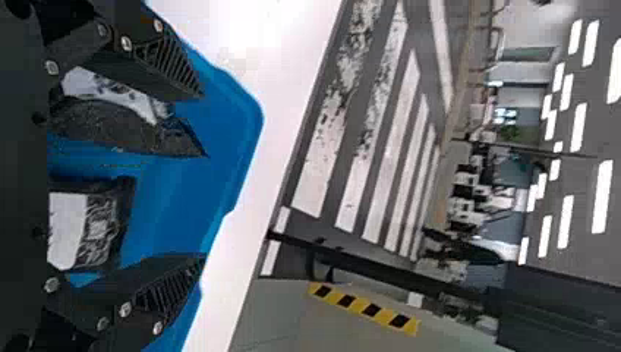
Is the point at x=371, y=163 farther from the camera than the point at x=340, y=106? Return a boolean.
True
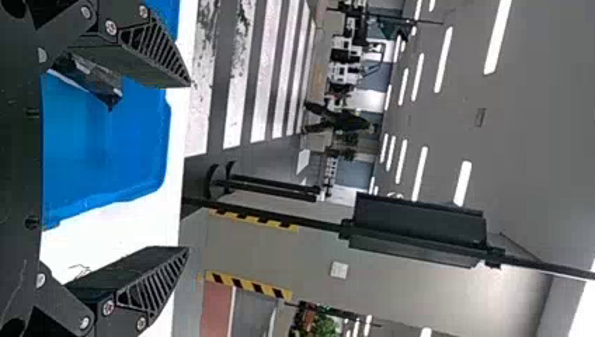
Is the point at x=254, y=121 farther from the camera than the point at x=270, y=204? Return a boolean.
True
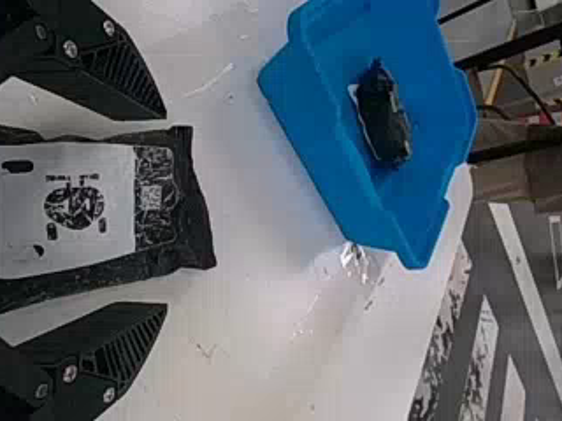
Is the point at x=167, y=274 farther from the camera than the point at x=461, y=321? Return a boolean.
False
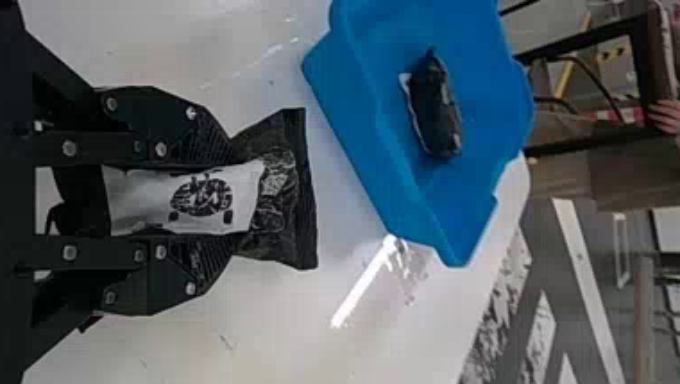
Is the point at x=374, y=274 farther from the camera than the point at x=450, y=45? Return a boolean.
False
